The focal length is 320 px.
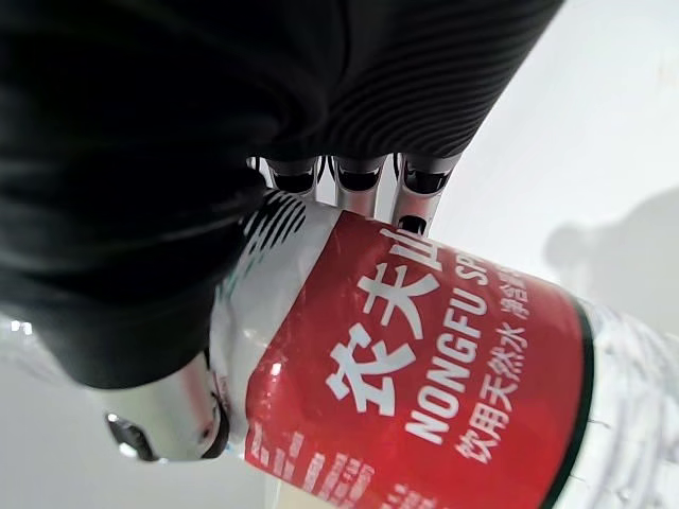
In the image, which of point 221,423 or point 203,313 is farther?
point 221,423

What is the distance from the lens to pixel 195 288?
0.06m

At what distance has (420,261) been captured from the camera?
0.291 feet

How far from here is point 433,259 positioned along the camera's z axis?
0.294ft

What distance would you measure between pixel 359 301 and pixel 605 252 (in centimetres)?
20.5

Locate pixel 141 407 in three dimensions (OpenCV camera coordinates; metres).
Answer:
(-0.039, 0.029, 0.066)

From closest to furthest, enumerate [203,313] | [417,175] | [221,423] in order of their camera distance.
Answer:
[203,313] < [221,423] < [417,175]

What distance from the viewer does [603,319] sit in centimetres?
8.5

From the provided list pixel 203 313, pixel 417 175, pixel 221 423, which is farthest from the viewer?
pixel 417 175

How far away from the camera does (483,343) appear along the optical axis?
0.256 feet

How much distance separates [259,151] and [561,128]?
25.6 centimetres

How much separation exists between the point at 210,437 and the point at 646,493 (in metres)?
0.10

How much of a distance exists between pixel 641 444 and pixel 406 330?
0.185ft

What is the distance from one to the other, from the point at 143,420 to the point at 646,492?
0.11m

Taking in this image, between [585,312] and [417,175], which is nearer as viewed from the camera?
[585,312]

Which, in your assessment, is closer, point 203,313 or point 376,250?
point 203,313

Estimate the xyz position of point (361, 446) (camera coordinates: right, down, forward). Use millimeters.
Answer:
(7, 43, 75)

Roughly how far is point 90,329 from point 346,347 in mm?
51

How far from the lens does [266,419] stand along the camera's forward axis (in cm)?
7.9

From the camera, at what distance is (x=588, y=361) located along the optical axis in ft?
0.25

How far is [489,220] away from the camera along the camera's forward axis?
11.65 inches

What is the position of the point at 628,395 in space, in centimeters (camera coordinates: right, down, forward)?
(6.9, 3.0, 7.3)

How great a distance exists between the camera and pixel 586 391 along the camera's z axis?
2.88 inches
